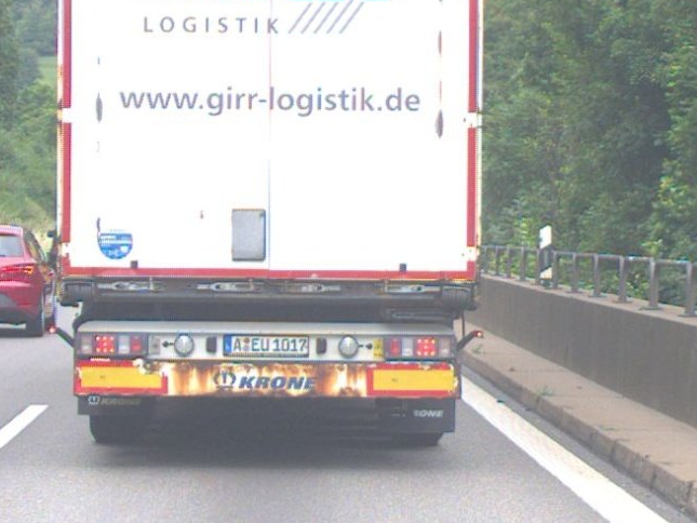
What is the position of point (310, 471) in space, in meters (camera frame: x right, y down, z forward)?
(-0.23, 1.24, 22.06)

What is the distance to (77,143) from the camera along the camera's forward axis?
21259mm

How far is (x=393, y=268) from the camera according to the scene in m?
21.6

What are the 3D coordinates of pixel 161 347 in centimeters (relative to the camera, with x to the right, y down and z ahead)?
(-110, 50, 2175)

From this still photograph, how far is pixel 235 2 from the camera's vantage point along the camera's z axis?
70.5 feet

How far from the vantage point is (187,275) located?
21.4m

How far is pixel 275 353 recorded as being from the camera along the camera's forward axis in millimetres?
21817

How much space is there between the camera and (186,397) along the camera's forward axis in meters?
21.6

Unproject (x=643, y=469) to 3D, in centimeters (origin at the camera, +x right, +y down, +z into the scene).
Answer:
(181, 127, 2276)

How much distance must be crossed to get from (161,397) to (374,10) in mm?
2561

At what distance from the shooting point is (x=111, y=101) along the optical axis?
21502mm

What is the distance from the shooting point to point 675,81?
3020 inches

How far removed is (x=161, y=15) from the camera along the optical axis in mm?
21486
